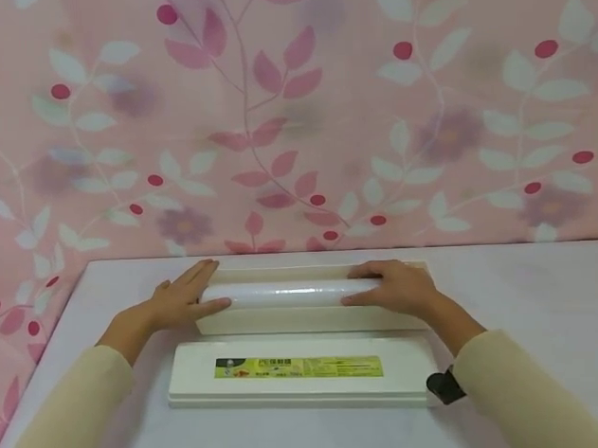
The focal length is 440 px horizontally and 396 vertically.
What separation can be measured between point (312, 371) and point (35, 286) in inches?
16.23

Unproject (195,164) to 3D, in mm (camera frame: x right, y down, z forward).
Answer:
(-158, -101, 653)

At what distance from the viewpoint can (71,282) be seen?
0.734m

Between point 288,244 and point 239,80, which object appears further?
point 288,244

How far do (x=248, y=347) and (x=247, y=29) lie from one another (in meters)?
0.452

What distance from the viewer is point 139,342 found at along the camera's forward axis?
0.529 m

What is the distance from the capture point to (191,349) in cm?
60.6

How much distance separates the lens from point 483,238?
0.798 m

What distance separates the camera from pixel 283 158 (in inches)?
25.50

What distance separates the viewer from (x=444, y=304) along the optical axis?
1.832 ft

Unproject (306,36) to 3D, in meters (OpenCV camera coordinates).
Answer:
(0.009, -0.245, 0.510)

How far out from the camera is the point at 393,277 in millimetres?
603

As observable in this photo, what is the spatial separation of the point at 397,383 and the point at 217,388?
0.724ft

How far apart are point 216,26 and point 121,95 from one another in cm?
17.0

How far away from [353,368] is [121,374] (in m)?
0.282

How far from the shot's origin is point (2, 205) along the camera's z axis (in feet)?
1.793

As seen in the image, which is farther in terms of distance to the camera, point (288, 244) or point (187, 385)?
point (288, 244)

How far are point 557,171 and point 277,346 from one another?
489mm

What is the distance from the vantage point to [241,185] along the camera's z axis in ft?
2.243

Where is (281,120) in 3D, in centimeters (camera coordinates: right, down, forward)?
(-2.4, -15.8, 60.1)
